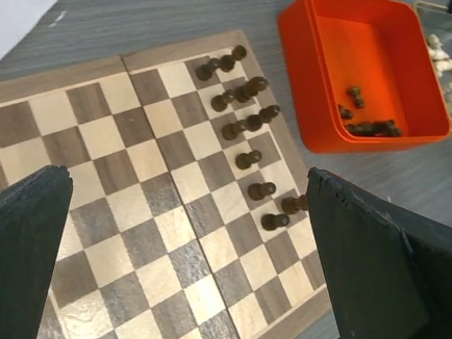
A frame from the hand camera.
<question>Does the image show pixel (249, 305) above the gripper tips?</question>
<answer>no</answer>
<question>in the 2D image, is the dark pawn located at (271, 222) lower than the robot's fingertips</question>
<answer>yes</answer>
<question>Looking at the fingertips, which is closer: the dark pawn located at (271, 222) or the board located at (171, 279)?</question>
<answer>the board</answer>
